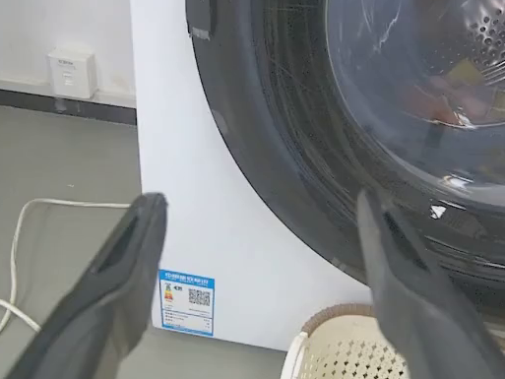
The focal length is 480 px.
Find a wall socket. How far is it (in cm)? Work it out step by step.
Location: (71, 61)
Endpoints: (68, 46), (76, 98)
Span in pixels = sqrt((76 - 68)^2 + (98 - 46)^2) = 53 px
True span ≈ 11.4 cm
Distance from the camera = focal length * true span / span in pixels = 480 * 11.4 / 53 = 103.2 cm
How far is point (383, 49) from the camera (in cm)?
40.8
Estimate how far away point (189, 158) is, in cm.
46.6
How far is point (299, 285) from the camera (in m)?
0.54
